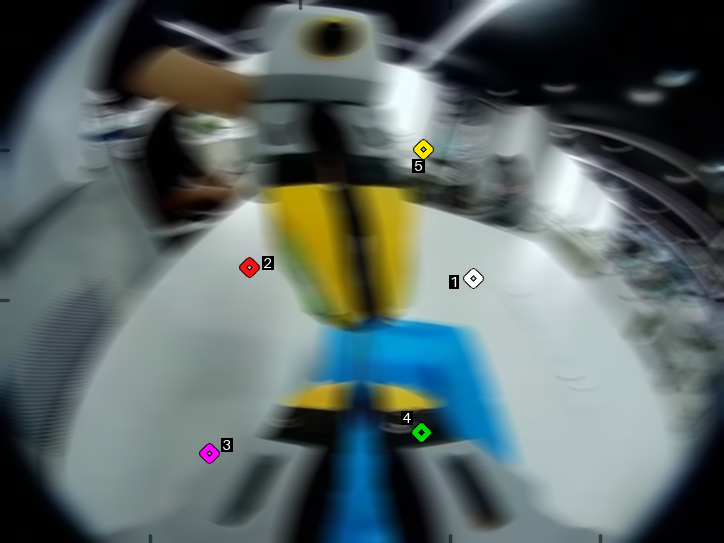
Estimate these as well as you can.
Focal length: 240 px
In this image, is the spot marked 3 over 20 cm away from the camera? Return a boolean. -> False
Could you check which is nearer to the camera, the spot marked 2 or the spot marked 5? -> It's the spot marked 2.
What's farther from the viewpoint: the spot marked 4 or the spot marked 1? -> The spot marked 1 is further away.
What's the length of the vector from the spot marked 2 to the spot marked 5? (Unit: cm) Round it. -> About 448 cm, straight-line.
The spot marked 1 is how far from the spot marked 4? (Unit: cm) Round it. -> Estimated: 39 cm.
